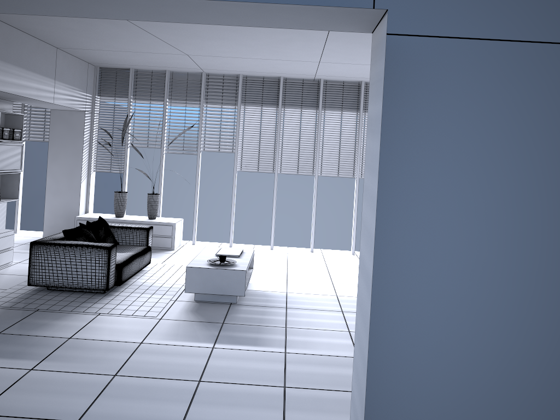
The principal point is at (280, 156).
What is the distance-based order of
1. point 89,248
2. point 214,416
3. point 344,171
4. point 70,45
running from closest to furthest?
point 214,416 → point 89,248 → point 70,45 → point 344,171

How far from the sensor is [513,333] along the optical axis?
2253mm

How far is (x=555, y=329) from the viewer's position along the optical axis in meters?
2.25

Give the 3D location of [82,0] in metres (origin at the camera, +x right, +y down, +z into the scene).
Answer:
(-0.83, -0.66, 2.03)

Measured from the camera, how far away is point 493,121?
2261 mm

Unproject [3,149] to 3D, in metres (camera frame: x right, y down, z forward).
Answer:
(-3.73, -0.09, 6.48)

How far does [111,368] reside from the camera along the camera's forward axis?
3.52 metres

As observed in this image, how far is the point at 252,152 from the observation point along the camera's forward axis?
8.60 meters

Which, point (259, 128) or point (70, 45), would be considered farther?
point (259, 128)

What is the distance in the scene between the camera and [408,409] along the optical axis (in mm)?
2259

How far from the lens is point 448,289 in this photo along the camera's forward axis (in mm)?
2260

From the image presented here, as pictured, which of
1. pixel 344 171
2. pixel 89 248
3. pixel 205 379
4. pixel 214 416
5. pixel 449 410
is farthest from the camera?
pixel 344 171

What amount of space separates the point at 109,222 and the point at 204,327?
406cm

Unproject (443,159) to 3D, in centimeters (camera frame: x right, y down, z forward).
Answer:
(77, 2, 226)

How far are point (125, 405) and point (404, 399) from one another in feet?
5.86

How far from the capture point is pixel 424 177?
2266 millimetres

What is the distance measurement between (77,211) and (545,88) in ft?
25.4

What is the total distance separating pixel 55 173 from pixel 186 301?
4354 mm

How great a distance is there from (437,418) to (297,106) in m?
6.69

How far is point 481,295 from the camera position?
7.40ft

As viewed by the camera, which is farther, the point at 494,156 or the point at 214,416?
the point at 214,416

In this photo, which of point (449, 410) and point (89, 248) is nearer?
point (449, 410)

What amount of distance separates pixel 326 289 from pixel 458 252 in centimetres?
399
